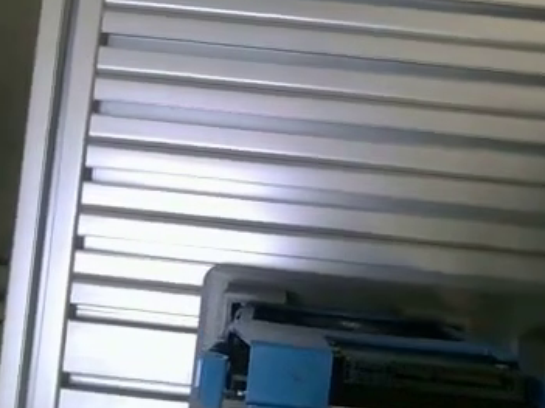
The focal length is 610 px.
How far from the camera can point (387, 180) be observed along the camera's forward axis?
351 mm

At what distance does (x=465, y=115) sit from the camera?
35.2 centimetres

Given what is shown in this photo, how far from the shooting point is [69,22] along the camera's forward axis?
1.200 ft

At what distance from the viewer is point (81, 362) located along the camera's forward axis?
350 millimetres

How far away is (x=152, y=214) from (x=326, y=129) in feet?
0.367

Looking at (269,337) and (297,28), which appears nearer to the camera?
(269,337)

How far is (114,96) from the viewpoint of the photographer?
0.357 meters

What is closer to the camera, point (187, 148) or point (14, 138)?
point (187, 148)

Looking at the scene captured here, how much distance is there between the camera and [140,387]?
35.0cm

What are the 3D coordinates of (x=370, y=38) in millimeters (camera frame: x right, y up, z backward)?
(57, 97, -355)

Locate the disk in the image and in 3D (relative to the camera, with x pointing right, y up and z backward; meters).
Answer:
(378, 368), at (0.033, -0.052, -0.195)

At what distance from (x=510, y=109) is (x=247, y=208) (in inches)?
6.37

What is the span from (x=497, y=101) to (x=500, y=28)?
43 mm

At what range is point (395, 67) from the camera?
0.354 m

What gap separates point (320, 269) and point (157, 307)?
0.315ft

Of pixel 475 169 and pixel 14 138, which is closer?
pixel 475 169

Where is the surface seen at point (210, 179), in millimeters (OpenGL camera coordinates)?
(-36, 14, -353)

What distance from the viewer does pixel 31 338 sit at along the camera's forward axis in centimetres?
35.6
